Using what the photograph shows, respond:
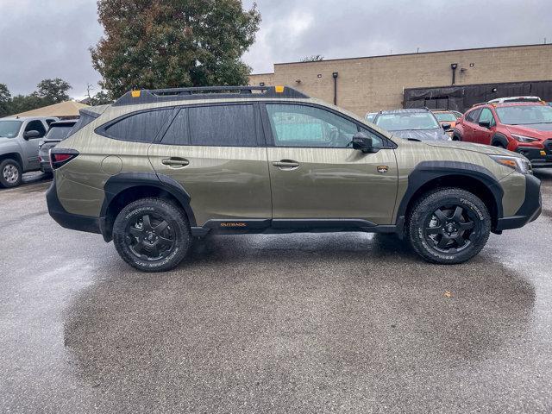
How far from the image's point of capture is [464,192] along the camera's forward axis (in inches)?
159

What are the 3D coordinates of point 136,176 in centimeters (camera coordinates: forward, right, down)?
(394, -140, -31)

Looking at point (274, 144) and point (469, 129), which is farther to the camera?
point (469, 129)

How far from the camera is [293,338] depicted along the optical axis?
287 centimetres

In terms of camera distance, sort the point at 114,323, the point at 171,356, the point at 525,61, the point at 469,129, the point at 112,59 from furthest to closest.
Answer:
the point at 525,61, the point at 112,59, the point at 469,129, the point at 114,323, the point at 171,356

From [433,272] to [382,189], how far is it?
0.99m

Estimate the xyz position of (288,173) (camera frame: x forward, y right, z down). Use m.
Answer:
(3.94, 0.13, -0.33)

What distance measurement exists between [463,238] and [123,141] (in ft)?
12.1

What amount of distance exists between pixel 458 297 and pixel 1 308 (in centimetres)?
406

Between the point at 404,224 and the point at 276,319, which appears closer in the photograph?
the point at 276,319

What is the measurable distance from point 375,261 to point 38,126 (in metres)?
11.7

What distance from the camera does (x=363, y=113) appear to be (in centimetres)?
3131

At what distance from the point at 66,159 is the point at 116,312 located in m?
1.72

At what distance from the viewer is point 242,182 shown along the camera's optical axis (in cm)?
397

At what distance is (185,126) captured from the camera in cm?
407

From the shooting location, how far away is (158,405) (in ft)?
7.33

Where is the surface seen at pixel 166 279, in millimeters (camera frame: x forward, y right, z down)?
(4047, -1127, 753)

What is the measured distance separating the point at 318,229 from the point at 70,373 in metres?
2.54

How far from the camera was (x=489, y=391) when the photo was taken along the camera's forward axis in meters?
2.25

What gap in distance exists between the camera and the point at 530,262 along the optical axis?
13.7ft

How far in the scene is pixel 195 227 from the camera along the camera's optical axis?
13.5ft

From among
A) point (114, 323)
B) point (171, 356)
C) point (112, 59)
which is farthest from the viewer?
point (112, 59)

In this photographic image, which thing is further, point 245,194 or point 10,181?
point 10,181
